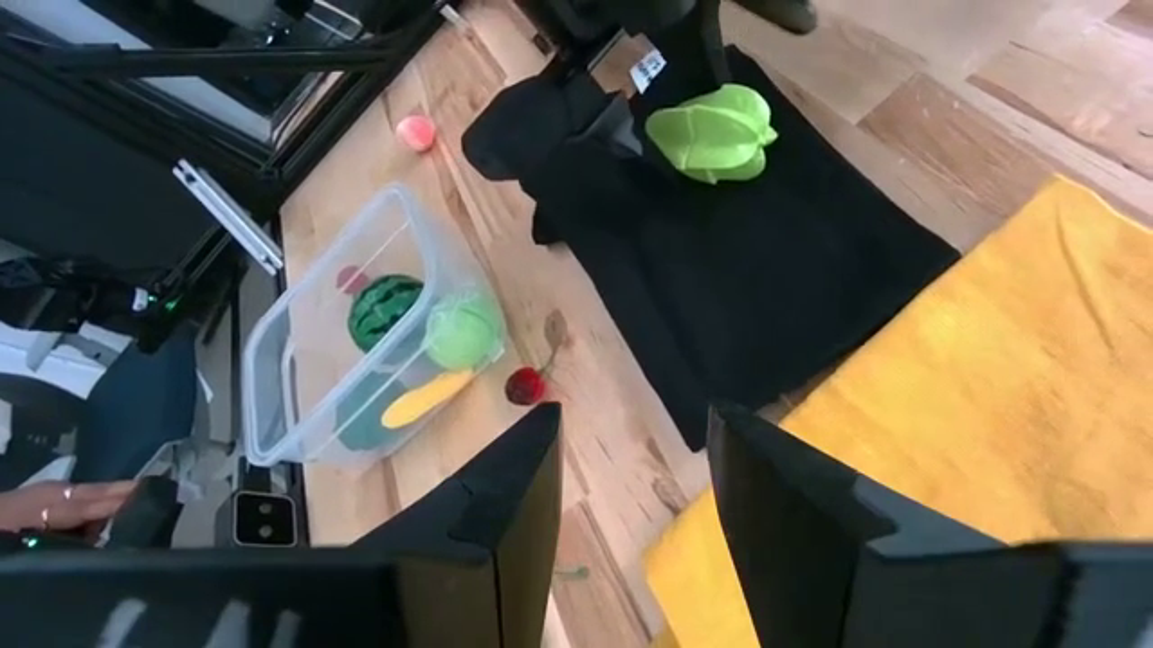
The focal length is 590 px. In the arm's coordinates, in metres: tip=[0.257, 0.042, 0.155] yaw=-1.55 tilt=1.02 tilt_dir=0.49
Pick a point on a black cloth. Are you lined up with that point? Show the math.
Black cloth: at (753, 272)
Spot straight below the gripper: (859, 534)
Error right in the picture ≈ -0.022 m
Error up in the picture ≈ 0.123 m
Picture right, in the arm's axes = (cos(yaw), sin(yaw)) = (cos(-1.55), sin(-1.55)) = (0.021, -1.000)
Picture up, in the arm's axes = (-sin(yaw), cos(yaw)) = (1.000, 0.021)
Move = error right × picture right + error up × picture up = -0.022 × (0.021, -1.000) + 0.123 × (1.000, 0.021) = (0.123, 0.025) m
Goal = tip + move = (0.257, 0.042) + (0.123, 0.025) = (0.380, 0.067) m
Length of the move = √(0.123² + 0.025²) = 0.126 m
Lined up (within 0.02 m)? 0.126 ≥ 0.02, so no
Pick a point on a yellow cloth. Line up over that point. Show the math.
Yellow cloth: at (986, 405)
Spot straight below the gripper: (859, 534)
Error right in the picture ≈ 0.052 m
Error up in the picture ≈ 0.041 m
Picture right, in the arm's axes = (cos(yaw), sin(yaw)) = (cos(-1.55), sin(-1.55)) = (0.021, -1.000)
Picture up, in the arm's axes = (-sin(yaw), cos(yaw)) = (1.000, 0.021)
Move = error right × picture right + error up × picture up = 0.052 × (0.021, -1.000) + 0.041 × (1.000, 0.021) = (0.042, -0.051) m
Goal = tip + move = (0.257, 0.042) + (0.042, -0.051) = (0.299, -0.009) m
Length of the move = √(0.042² + (-0.051)²) = 0.066 m
Lined up before moving (within 0.02 m)? 0.066 ≥ 0.02, so no
